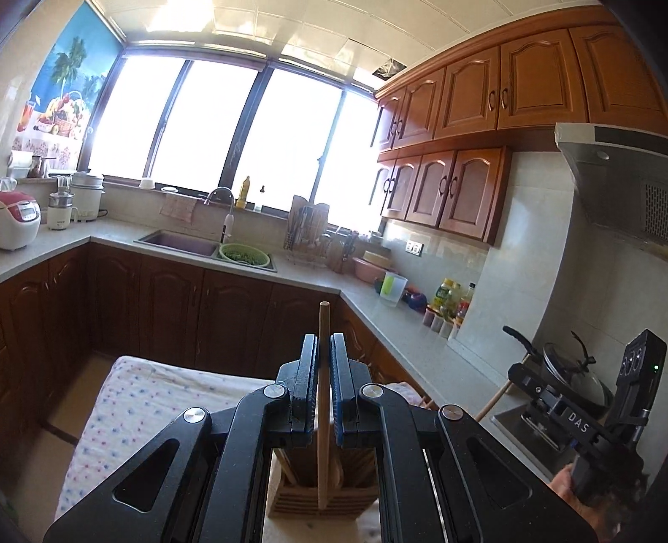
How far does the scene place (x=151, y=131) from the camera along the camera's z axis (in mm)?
1416

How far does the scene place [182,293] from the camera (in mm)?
1152

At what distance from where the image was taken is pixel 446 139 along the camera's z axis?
104.3cm

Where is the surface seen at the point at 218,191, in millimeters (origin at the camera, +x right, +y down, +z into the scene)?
(-801, -560, 1635)

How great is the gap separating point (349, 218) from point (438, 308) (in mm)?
1117

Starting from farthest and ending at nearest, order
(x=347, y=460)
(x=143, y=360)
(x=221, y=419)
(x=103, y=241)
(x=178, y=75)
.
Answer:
1. (x=178, y=75)
2. (x=103, y=241)
3. (x=143, y=360)
4. (x=347, y=460)
5. (x=221, y=419)

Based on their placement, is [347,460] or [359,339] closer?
[347,460]

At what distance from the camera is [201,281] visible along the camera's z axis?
1169 mm

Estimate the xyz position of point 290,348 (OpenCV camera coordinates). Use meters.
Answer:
(-0.242, 0.434, 1.420)

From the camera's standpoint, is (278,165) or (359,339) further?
(278,165)

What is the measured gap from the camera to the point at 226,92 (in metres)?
1.538

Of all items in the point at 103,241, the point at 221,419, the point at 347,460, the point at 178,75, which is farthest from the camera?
the point at 178,75

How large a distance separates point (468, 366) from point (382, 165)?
150.6 cm

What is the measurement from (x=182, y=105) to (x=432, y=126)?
177.6 cm

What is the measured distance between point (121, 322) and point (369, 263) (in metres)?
1.616

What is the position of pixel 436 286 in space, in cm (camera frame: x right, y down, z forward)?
(61.4, 9.0, 148.2)

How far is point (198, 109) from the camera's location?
151.1 centimetres

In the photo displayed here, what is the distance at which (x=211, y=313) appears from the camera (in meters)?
1.228

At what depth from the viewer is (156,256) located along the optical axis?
3.480 ft

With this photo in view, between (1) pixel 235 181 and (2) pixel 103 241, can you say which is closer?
(2) pixel 103 241

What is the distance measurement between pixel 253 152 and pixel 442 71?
4.646 feet

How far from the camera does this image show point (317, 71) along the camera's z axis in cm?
164.5

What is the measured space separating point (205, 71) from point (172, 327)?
190.6 cm
